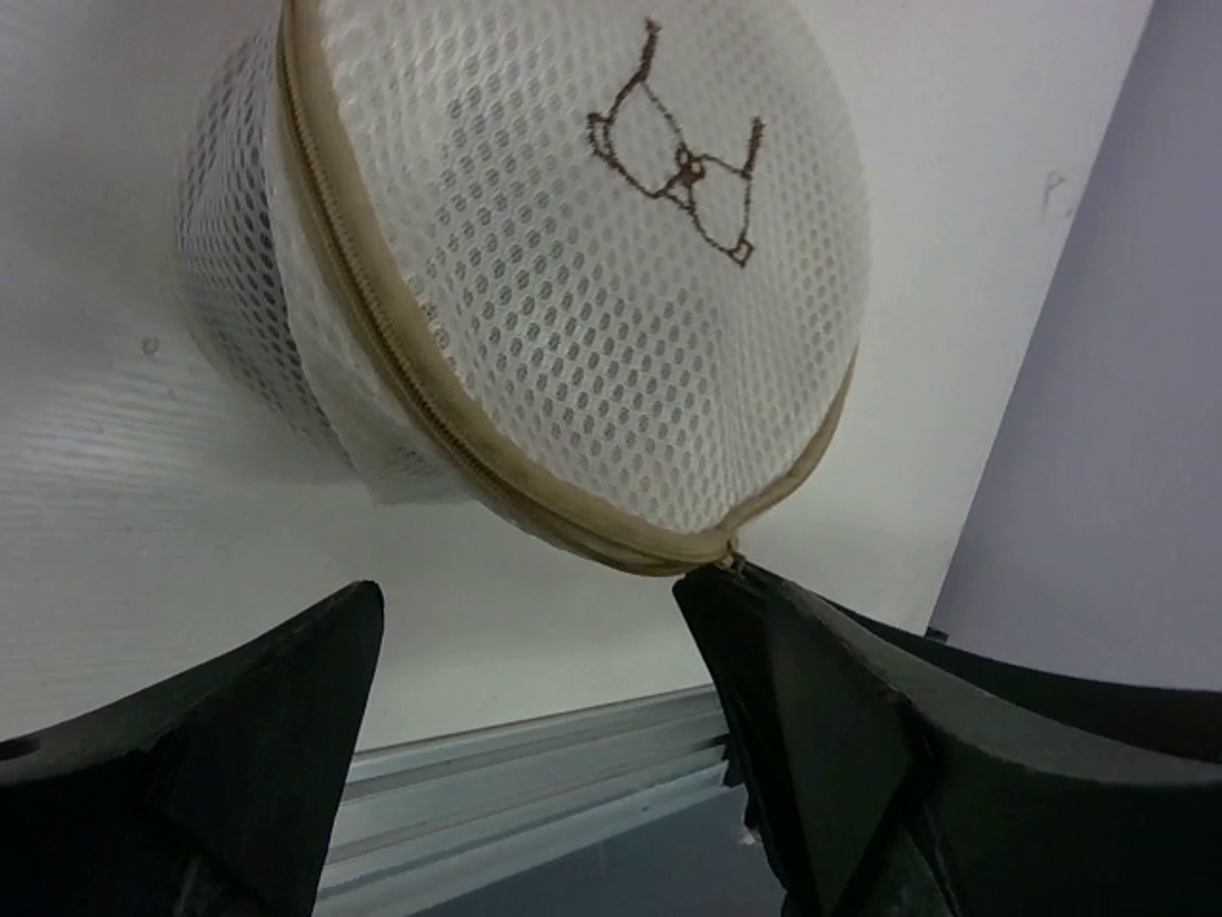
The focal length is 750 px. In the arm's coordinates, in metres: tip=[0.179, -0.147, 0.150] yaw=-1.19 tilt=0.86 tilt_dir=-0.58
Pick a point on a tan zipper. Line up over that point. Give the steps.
Tan zipper: pixel (617, 554)
Spot straight below the gripper: (301, 420)
Offset right in the image ≈ 0.014 m
Offset up in the image ≈ 0.001 m
Image right, in the arm's axes = (cos(yaw), sin(yaw)) = (cos(-1.19), sin(-1.19)) = (0.372, -0.928)
Image up, in the arm's axes = (-sin(yaw), cos(yaw)) = (0.928, 0.372)
Move = offset right × image right + offset up × image up = 0.014 × (0.372, -0.928) + 0.001 × (0.928, 0.372) = (0.006, -0.013) m
Target = tip + move = (0.179, -0.147) + (0.006, -0.013) = (0.185, -0.160) m
Length of the move = √(0.006² + (-0.013)²) = 0.014 m
Already lined up (within 0.02 m)? 0.014 < 0.02, so yes
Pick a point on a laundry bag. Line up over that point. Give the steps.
Laundry bag: pixel (531, 253)
Spot straight below the gripper: (301, 420)
Offset right in the image ≈ 0.003 m
Offset up in the image ≈ 0.064 m
Image right, in the arm's axes = (cos(yaw), sin(yaw)) = (cos(-1.19), sin(-1.19)) = (0.372, -0.928)
Image up, in the arm's axes = (-sin(yaw), cos(yaw)) = (0.928, 0.372)
Move = offset right × image right + offset up × image up = 0.003 × (0.372, -0.928) + 0.064 × (0.928, 0.372) = (0.061, 0.021) m
Target = tip + move = (0.179, -0.147) + (0.061, 0.021) = (0.240, -0.126) m
Length of the move = √(0.061² + 0.021²) = 0.065 m
Already lined up (within 0.02 m)? 0.065 ≥ 0.02, so no
